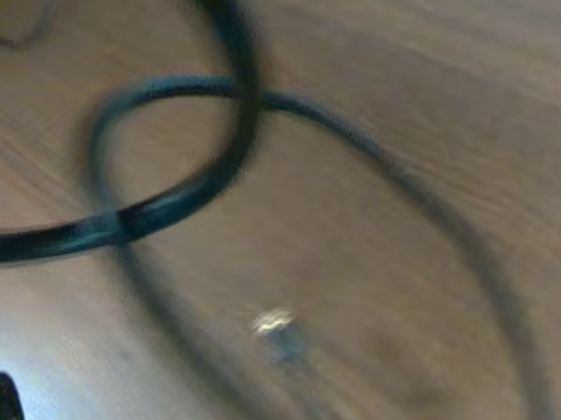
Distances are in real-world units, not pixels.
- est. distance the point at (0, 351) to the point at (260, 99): 10.8 inches
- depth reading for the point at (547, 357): 13.0 inches
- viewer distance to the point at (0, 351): 17.6 inches
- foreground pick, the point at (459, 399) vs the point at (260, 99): The point at (459, 399)
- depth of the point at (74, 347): 16.8 inches
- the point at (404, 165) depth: 16.6 inches
